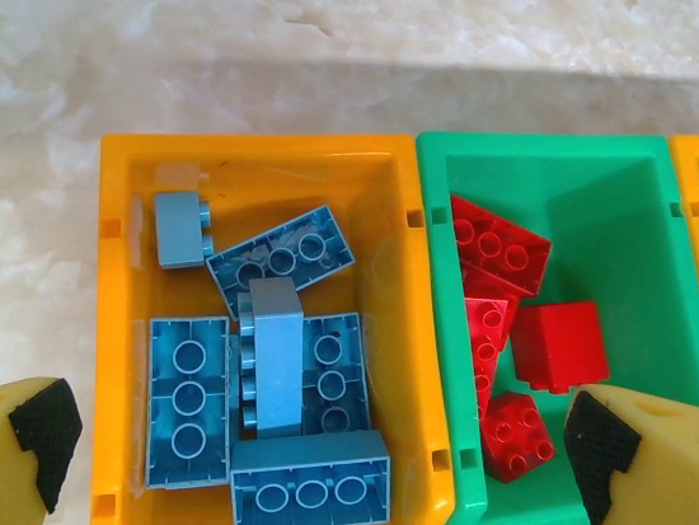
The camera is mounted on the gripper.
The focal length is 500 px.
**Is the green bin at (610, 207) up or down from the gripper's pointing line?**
down

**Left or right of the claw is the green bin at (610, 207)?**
right

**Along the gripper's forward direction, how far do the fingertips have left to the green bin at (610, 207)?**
15.5 cm

